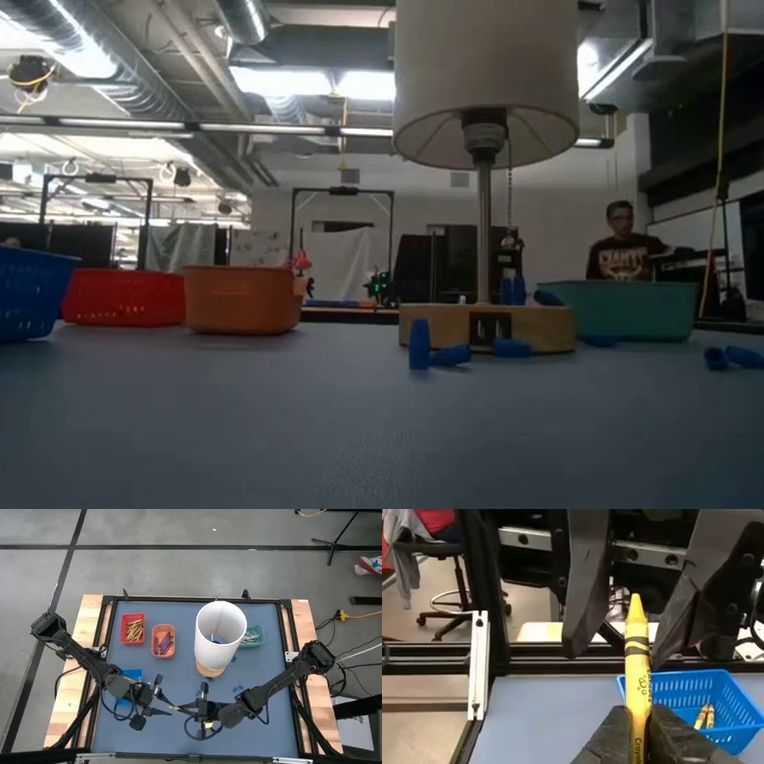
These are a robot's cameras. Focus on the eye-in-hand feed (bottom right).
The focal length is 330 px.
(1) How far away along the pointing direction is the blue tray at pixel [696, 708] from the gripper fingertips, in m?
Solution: Something like 0.319 m.
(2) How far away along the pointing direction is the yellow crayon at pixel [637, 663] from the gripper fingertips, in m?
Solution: Something like 0.008 m.
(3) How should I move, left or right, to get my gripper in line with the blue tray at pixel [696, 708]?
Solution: It's right for the blue tray at pixel [696, 708].
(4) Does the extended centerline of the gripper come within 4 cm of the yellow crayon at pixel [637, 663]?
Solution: Yes
